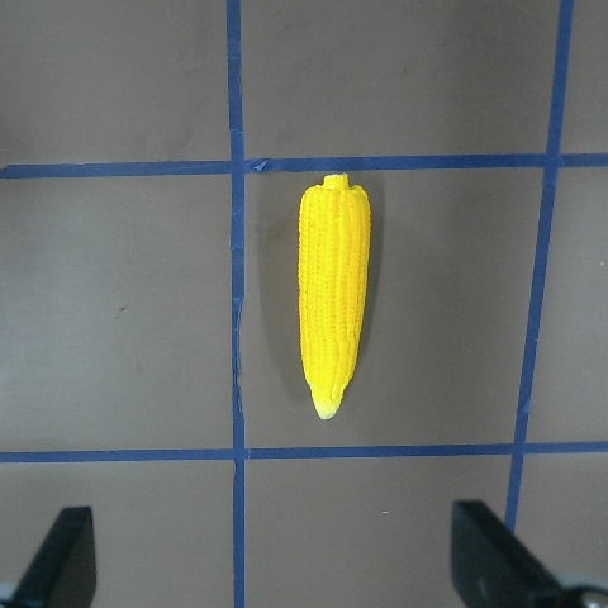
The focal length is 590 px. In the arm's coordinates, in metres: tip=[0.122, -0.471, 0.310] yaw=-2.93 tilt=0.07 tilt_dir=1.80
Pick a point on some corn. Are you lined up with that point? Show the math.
Corn: pixel (333, 212)
Spot straight below the gripper: (242, 310)
Error right in the image ~ 0.062 m
Error up in the image ~ 0.077 m
Image right, in the arm's axes = (cos(yaw), sin(yaw)) = (cos(-2.93), sin(-2.93)) = (-0.978, -0.210)
Image up, in the arm's axes = (-sin(yaw), cos(yaw)) = (0.210, -0.978)
Move = error right * image right + error up * image up = 0.062 * (-0.978, -0.210) + 0.077 * (0.210, -0.978) = (-0.044, -0.088) m
Target = tip + move = (0.122, -0.471) + (-0.044, -0.088) = (0.078, -0.559) m
Distance to move = sqrt((-0.044)**2 + (-0.088)**2) = 0.098 m
Lined up (within 0.02 m)? 0.098 >= 0.02, so no
